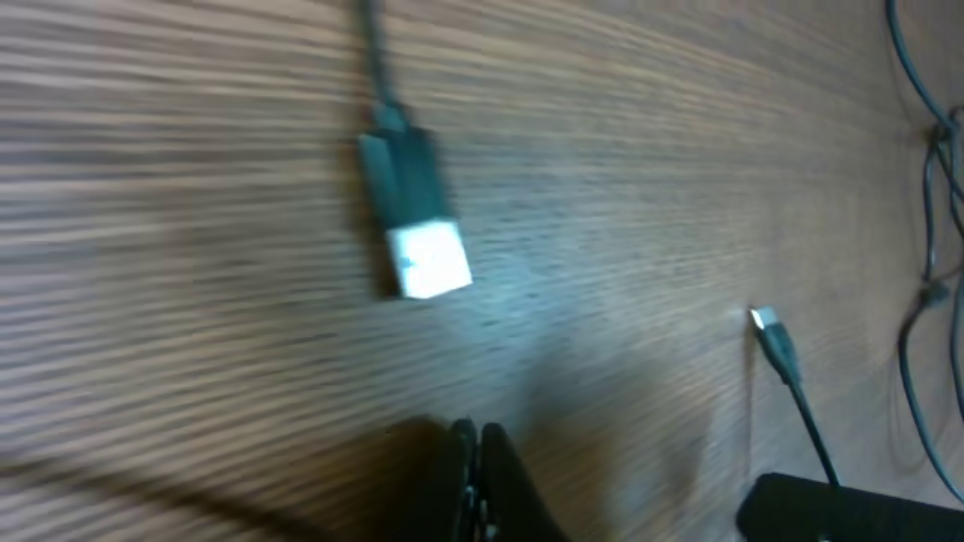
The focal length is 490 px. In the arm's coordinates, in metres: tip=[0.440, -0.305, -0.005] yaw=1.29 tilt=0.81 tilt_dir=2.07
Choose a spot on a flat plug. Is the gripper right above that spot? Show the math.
Flat plug: at (414, 226)
Spot straight below the gripper: (463, 440)
Gap right in the image ~ -0.017 m
Gap up in the image ~ 0.041 m
Image right, in the arm's axes = (cos(yaw), sin(yaw)) = (cos(1.29), sin(1.29)) = (0.277, 0.961)
Image up, in the arm's axes = (-sin(yaw), cos(yaw)) = (-0.961, 0.277)
Move = gap right * image right + gap up * image up = -0.017 * (0.277, 0.961) + 0.041 * (-0.961, 0.277) = (-0.044, -0.005) m
Goal = tip + move = (0.440, -0.305) + (-0.044, -0.005) = (0.396, -0.310) m
Distance to move = sqrt((-0.044)**2 + (-0.005)**2) = 0.044 m
Lined up (within 0.02 m)? 0.044 >= 0.02, so no
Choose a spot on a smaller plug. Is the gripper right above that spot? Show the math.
Smaller plug: at (768, 328)
Spot straight below the gripper: (463, 440)
Gap right in the image ~ 0.133 m
Gap up in the image ~ 0.021 m
Image right, in the arm's axes = (cos(yaw), sin(yaw)) = (cos(1.29), sin(1.29)) = (0.277, 0.961)
Image up, in the arm's axes = (-sin(yaw), cos(yaw)) = (-0.961, 0.277)
Move = gap right * image right + gap up * image up = 0.133 * (0.277, 0.961) + 0.021 * (-0.961, 0.277) = (0.017, 0.134) m
Goal = tip + move = (0.440, -0.305) + (0.017, 0.134) = (0.457, -0.171) m
Distance to move = sqrt(0.017**2 + 0.134**2) = 0.135 m
Lined up (within 0.02 m)? 0.135 >= 0.02, so no
